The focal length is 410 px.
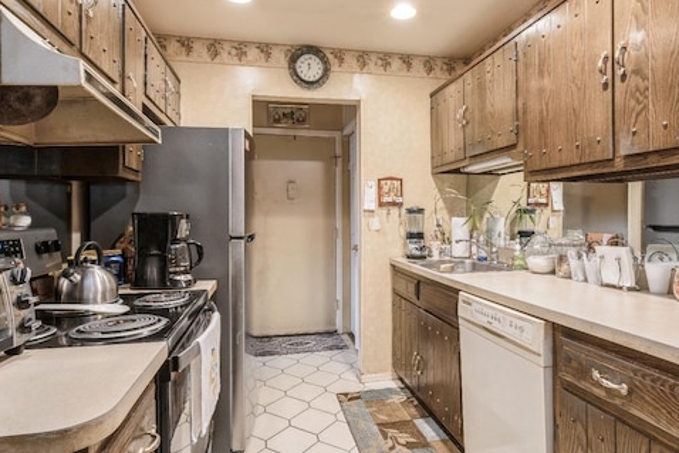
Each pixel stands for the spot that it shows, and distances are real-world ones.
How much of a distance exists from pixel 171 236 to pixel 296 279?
239cm

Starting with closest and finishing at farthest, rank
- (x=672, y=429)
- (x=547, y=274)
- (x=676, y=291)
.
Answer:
(x=672, y=429) < (x=676, y=291) < (x=547, y=274)

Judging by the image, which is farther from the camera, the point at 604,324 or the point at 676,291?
the point at 676,291

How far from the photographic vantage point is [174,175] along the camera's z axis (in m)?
2.27

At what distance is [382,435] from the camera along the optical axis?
2353mm

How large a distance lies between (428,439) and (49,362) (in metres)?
1.96

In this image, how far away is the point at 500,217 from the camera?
9.57 ft

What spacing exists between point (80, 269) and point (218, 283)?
0.74 m

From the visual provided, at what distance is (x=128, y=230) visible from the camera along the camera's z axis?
229 cm

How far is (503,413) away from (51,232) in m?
2.05

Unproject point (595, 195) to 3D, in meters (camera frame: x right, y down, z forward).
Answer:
(1.32, -0.16, 2.06)

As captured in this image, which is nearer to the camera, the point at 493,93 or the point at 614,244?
the point at 614,244

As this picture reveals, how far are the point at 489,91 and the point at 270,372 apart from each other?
259 cm

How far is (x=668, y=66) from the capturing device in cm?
131

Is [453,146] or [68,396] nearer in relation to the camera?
[68,396]

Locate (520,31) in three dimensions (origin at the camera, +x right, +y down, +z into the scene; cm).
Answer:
(97, -104, 214)

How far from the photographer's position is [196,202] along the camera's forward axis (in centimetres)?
227

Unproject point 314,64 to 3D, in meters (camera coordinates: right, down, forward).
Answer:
(-0.18, -1.21, 3.07)

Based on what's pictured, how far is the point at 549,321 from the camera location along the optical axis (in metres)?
1.42

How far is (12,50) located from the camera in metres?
1.06

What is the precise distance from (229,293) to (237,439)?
76 cm

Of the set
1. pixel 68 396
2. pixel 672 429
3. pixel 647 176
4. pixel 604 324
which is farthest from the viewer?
pixel 647 176

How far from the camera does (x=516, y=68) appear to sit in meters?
2.18
